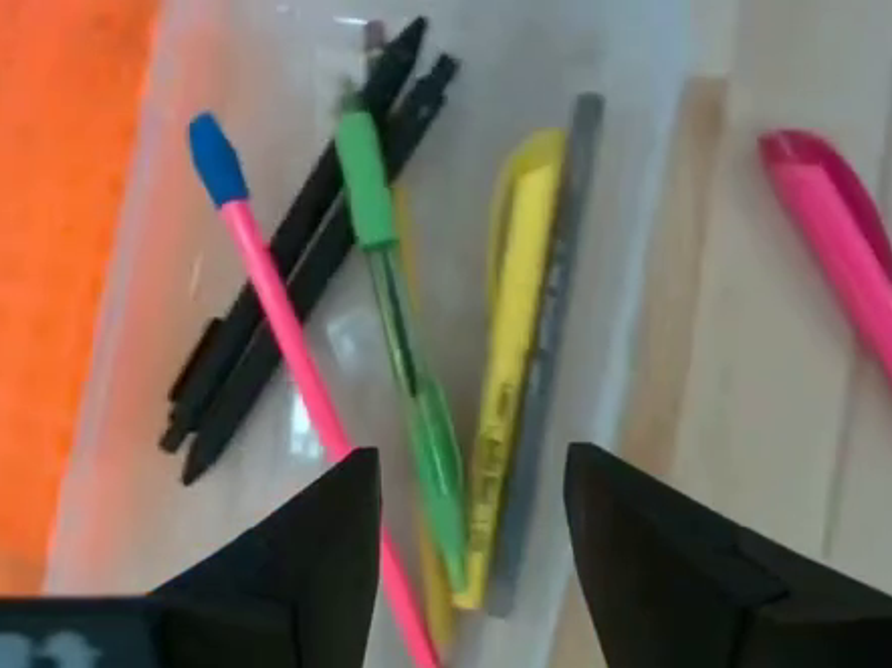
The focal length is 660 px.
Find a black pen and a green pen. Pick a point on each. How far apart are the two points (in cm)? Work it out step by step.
Black pen: pixel (422, 105), depth ≈ 17.7 cm
Green pen: pixel (426, 414), depth ≈ 18.1 cm
Difference across the image ≈ 8.4 cm
Depth difference = 18.1 − 17.7 = 0.4 cm
Straight-line distance = √(difference across the image² + depth difference²) = √(8.4² + 0.4²) = 8.4 cm
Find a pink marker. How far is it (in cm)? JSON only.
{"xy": [822, 192], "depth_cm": 17.4}
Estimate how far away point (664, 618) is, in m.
0.073
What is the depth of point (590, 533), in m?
0.094
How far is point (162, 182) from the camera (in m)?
0.178
